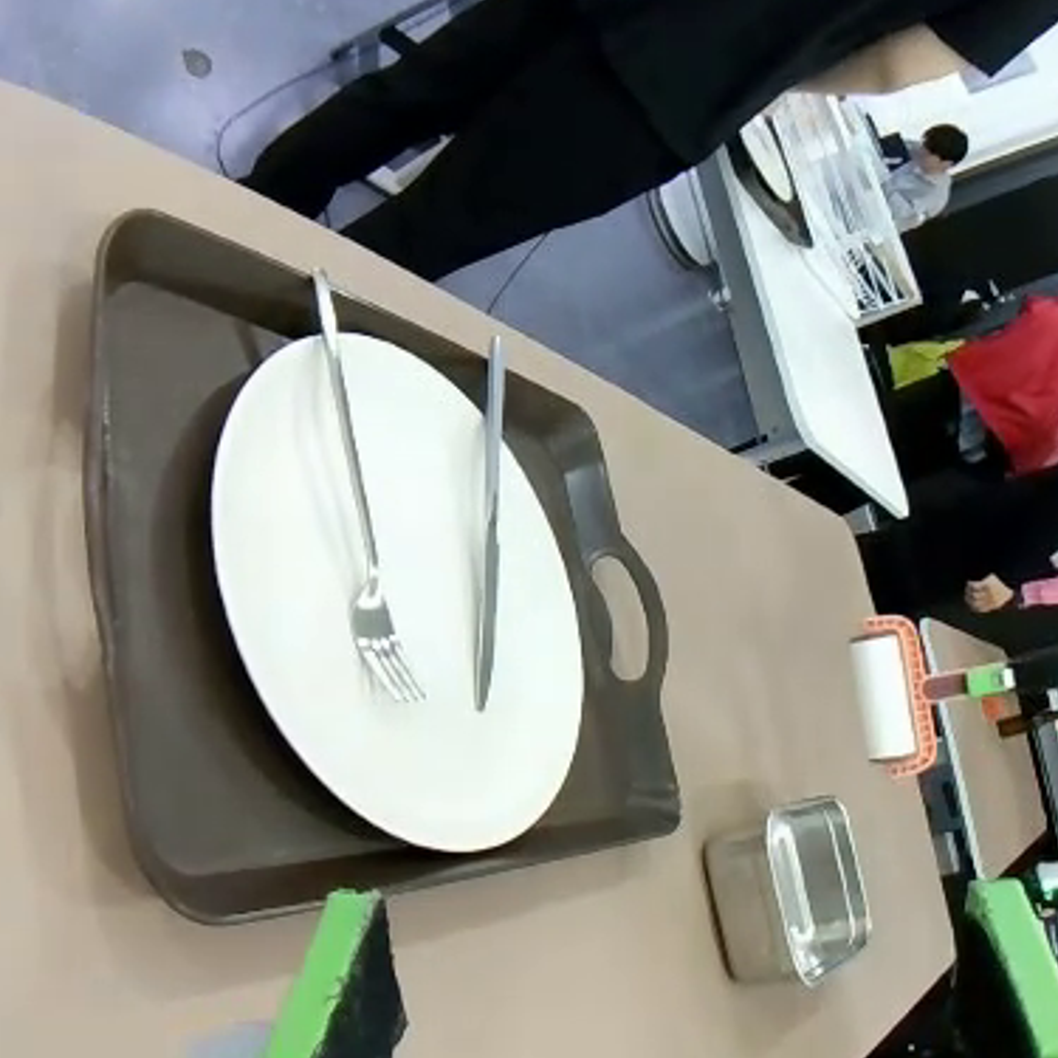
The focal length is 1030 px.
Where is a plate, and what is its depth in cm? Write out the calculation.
Position in the image: (399, 599)
Edge pixels: (276, 353), (517, 835)
Span in pixels = √((517 − 276)² + (835 − 353)²) = 539 px
Actual span ≈ 25.1 cm
Depth = focal length × actual span / span in pixels = 1030 × 25.1 / 539 = 48.0 cm
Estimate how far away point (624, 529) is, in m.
0.738
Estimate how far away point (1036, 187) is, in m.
4.216
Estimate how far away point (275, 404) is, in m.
0.419
